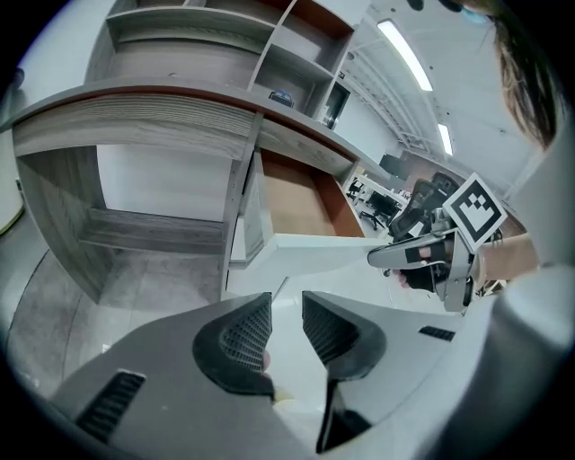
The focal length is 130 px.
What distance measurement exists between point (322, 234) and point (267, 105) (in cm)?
21.8

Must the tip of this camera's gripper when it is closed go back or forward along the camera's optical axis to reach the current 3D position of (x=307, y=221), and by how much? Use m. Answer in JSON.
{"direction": "forward", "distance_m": 0.140}

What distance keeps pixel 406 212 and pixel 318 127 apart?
61.20 inches

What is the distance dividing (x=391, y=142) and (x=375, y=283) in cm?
483.4

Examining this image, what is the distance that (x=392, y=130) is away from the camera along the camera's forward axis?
10.111 ft

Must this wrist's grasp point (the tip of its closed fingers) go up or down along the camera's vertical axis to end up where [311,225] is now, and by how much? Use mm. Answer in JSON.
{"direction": "up", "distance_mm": 60}

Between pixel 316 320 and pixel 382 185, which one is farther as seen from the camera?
pixel 382 185

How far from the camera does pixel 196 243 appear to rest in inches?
17.49

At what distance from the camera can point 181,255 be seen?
39.4 cm

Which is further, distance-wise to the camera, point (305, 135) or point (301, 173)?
point (301, 173)

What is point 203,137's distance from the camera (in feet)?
0.48

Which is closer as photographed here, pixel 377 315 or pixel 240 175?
pixel 377 315

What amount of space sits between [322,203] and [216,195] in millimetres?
370

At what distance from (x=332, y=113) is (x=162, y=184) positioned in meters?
3.91

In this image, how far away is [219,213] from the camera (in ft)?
1.63

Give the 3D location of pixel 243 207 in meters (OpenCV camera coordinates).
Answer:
(-0.077, -0.039, 0.238)

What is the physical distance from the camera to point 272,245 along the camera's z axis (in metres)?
0.11

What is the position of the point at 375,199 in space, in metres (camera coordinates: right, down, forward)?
(1.765, -0.563, 2.363)

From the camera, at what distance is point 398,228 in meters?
1.17

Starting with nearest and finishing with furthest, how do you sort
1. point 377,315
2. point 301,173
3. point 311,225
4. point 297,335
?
point 377,315 < point 311,225 < point 301,173 < point 297,335

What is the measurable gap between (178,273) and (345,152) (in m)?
0.82

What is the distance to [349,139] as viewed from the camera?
309.5 cm

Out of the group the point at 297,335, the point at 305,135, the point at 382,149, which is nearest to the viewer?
the point at 305,135

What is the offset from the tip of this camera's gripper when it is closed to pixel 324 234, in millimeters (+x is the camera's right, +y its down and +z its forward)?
(68, -43, 144)

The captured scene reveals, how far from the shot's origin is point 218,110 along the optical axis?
5.21 inches

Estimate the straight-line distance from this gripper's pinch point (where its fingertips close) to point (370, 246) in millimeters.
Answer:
126

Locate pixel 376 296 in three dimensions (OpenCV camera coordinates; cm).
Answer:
(79.6, 59.0, 98.0)
